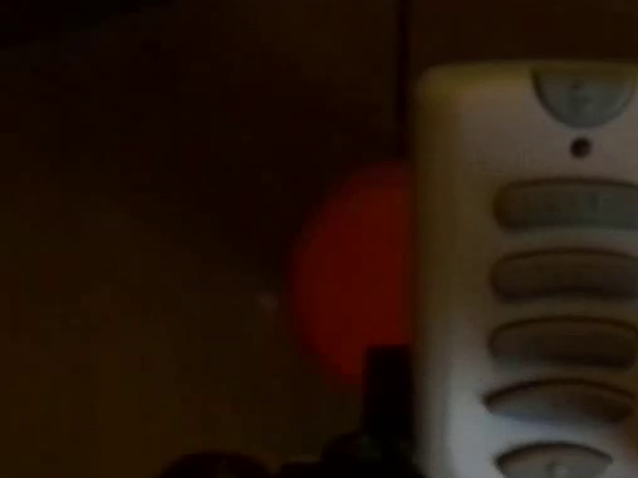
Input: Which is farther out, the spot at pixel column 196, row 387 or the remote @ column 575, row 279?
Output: the spot at pixel column 196, row 387
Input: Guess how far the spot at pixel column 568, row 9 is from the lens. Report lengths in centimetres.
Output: 23.3 cm
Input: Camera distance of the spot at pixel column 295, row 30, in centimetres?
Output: 24.1 cm
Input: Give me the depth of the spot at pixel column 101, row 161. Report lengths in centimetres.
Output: 25.3 cm
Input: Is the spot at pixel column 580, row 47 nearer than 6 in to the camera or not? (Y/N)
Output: N
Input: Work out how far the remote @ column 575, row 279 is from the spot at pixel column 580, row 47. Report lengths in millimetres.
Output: 117 mm
